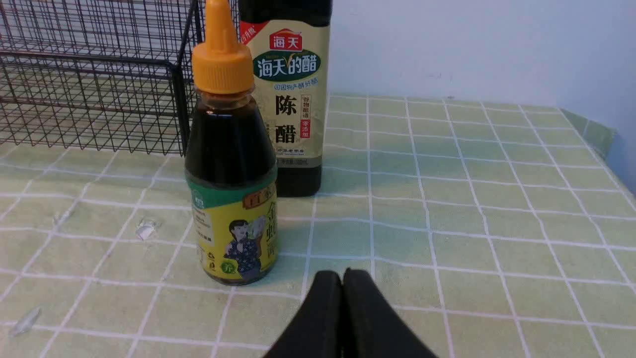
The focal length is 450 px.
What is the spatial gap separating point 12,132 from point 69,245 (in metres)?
0.20

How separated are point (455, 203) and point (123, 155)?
0.32 meters

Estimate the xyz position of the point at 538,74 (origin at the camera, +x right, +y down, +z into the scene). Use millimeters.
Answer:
(263, -141, 565)

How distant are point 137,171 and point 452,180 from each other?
0.972 ft

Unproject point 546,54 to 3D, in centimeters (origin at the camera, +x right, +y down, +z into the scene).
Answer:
(26.6, -16.0, 55.0)

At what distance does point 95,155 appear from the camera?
1.423 feet

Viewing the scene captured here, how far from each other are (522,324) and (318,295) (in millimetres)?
253

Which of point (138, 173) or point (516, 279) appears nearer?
point (516, 279)

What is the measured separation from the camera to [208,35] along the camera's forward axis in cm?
23.1

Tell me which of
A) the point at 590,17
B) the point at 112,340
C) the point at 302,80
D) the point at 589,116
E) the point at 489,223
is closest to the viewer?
the point at 112,340

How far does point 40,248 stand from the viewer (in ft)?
1.09

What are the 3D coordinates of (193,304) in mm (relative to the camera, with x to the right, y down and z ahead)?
(-89, 78, 300)

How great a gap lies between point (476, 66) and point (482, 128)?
0.285 feet

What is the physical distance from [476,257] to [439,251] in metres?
0.03

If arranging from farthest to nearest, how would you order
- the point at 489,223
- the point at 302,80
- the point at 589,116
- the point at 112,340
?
the point at 589,116, the point at 489,223, the point at 302,80, the point at 112,340

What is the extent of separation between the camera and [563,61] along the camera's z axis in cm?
55.4

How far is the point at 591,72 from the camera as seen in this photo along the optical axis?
56.0 centimetres

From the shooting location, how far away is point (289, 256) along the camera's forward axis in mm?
341

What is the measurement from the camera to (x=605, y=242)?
1.238 feet

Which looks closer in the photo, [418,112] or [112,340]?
[112,340]

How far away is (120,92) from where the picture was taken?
1.773 ft

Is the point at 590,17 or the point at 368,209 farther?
the point at 590,17

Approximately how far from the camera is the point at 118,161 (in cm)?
42.7
